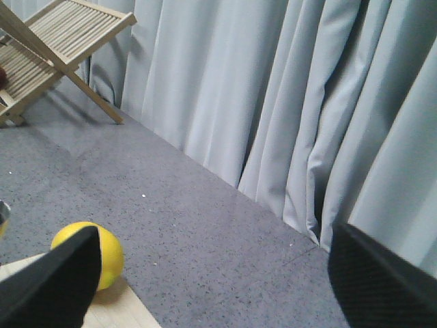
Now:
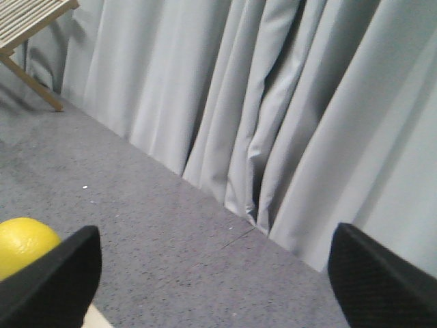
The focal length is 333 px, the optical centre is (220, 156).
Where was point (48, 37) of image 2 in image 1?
[109, 53]
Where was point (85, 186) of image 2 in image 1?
[143, 195]
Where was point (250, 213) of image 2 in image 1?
[312, 229]
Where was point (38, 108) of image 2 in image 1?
[101, 121]
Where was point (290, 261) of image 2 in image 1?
hidden
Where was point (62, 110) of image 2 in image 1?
[122, 122]
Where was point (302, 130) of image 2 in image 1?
[369, 138]
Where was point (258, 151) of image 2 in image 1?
[319, 161]
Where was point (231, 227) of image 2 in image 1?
[291, 244]
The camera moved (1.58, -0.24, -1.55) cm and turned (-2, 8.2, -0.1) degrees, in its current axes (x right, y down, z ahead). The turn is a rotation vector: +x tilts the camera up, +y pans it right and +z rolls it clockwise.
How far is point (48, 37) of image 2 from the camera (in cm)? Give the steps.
In image 1: (109, 53)
Lens distortion: small
Corrected for the turn = (109, 53) rotated by (2, -8.2, 0.1) degrees = (51, 33)
Parallax in y = 33 − 37 = -4 px, too small to triangulate
Depth ≈ 92.2 cm
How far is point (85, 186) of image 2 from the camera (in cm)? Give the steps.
In image 1: (143, 195)
Lens distortion: small
Corrected for the turn = (143, 195) rotated by (2, -8.2, 0.1) degrees = (91, 185)
Parallax in x = 91 − 85 = 6 px, too small to triangulate
Depth ≈ 58.8 cm
